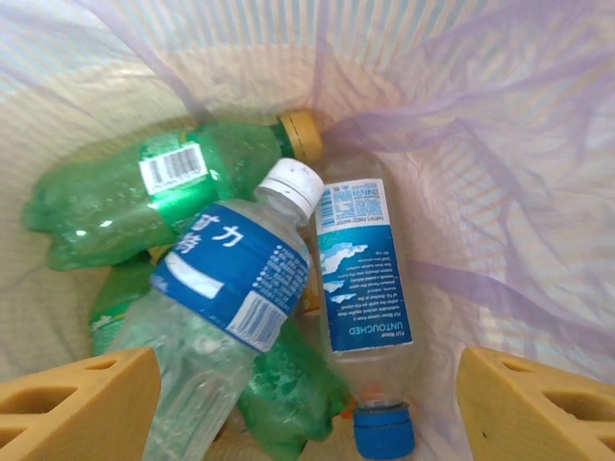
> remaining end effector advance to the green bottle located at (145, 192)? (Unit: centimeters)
about 10.5 cm
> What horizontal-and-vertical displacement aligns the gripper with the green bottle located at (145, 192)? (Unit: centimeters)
8.1 cm left, then 0.4 cm up
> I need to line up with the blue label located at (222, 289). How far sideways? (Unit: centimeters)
3.3 cm left
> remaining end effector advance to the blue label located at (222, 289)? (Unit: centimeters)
about 5.1 cm
